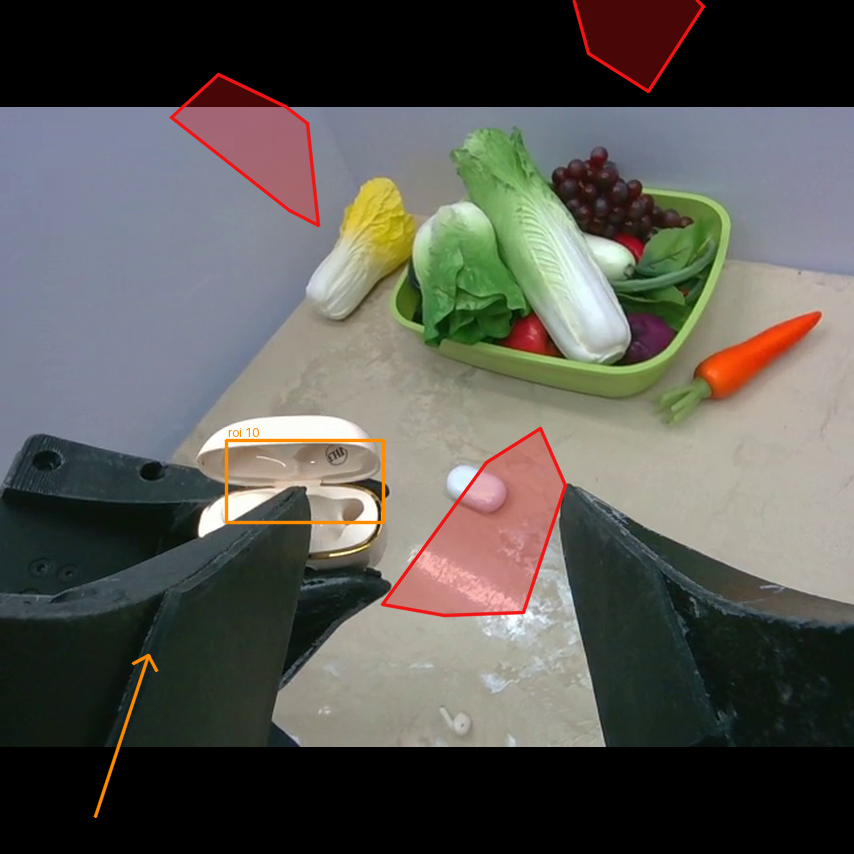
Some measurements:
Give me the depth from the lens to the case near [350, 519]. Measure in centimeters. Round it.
The case near [350, 519] sits about 16 cm away.
